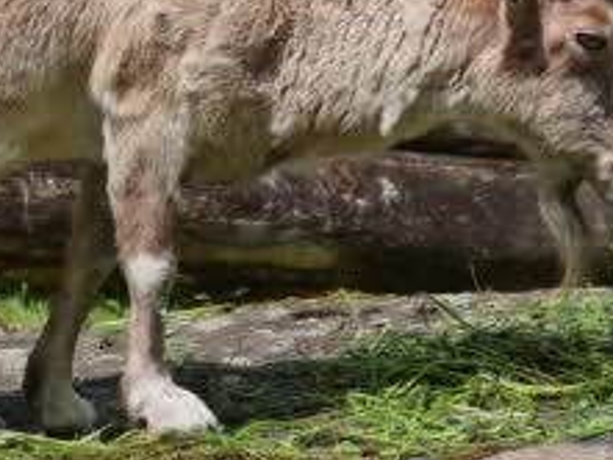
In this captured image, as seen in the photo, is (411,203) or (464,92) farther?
(411,203)

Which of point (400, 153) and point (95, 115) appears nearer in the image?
point (95, 115)

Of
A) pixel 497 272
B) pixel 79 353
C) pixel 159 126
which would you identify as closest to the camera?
pixel 159 126

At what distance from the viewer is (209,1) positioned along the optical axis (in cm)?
1397

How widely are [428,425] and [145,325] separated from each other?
0.85m

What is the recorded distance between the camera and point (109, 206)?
14707mm

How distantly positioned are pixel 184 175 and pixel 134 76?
0.38m

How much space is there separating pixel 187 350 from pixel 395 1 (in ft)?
5.74

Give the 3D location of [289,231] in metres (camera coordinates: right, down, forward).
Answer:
(-0.06, 0.00, 19.33)

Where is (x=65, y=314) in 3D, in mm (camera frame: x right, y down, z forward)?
(-650, 228, 14624)

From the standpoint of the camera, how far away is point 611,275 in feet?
64.7

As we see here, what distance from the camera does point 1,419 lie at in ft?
48.2

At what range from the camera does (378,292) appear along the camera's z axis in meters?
19.6

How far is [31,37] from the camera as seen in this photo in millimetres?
13964

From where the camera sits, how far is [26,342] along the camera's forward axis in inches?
657

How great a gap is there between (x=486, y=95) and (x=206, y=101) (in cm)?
106

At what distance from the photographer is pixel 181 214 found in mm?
19264

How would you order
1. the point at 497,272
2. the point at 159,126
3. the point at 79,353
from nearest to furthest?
the point at 159,126 → the point at 79,353 → the point at 497,272

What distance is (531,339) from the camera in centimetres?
1524

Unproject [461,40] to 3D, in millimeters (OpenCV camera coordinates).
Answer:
(418, -512, 14616)

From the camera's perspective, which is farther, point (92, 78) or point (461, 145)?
point (461, 145)

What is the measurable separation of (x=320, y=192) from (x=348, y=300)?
206 cm

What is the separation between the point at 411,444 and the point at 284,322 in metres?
3.57
